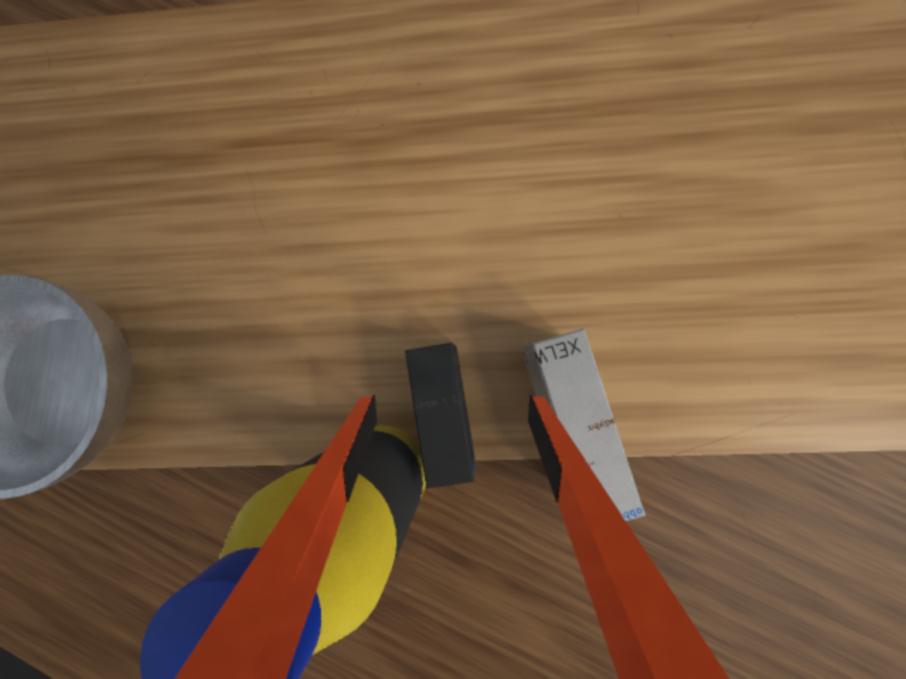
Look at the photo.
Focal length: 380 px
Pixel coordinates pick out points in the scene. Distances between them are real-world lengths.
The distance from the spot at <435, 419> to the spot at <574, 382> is 5.6 cm.
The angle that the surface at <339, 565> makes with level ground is 66 deg.
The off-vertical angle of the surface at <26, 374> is 90 deg.
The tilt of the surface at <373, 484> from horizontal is 90 deg.
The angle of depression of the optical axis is 85 deg.
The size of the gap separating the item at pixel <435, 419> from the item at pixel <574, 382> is 3.1 cm.
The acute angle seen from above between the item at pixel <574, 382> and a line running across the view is 73 deg.
